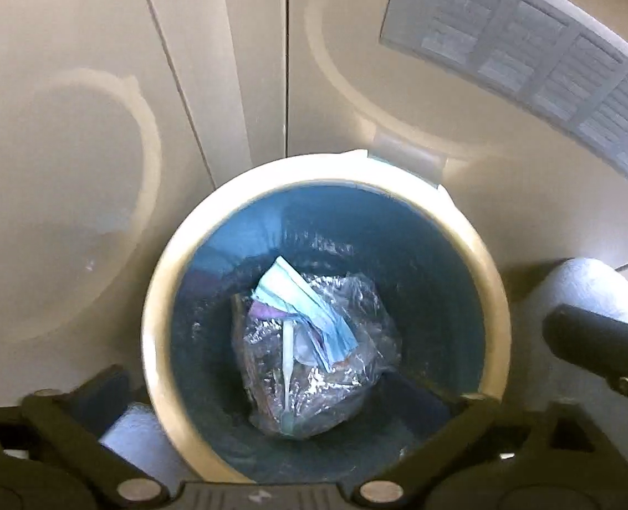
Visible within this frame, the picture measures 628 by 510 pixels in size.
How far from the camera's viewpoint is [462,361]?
1.198ft

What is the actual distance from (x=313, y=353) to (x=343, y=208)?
0.532 feet

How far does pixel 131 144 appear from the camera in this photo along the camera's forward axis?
221mm

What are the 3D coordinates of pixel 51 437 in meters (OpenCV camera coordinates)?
(-0.052, 0.037, 0.065)

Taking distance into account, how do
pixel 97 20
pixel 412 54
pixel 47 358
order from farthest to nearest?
pixel 412 54 > pixel 47 358 > pixel 97 20

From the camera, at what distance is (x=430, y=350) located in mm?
443

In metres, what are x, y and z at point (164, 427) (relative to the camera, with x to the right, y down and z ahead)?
(-0.105, 0.125, 0.265)

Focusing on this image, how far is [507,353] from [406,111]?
214 mm

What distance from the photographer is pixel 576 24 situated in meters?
0.16

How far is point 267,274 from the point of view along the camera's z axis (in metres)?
0.49

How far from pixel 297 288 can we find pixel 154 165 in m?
0.25

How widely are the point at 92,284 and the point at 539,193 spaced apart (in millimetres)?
350

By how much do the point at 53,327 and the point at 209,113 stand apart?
0.663 feet

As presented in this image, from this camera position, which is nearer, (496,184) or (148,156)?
(148,156)

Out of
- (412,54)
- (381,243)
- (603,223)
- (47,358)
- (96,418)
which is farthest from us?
(381,243)

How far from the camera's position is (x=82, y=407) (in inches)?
3.81

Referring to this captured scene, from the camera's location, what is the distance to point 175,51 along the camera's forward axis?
21.9cm

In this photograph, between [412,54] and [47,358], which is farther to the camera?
[412,54]

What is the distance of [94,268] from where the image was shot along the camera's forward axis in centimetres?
23.7

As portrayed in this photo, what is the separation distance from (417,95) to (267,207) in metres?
0.17

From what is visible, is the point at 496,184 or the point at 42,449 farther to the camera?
the point at 496,184

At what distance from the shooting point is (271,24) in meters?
0.26

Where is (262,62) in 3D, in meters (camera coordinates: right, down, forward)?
(-0.038, -0.156, 0.306)
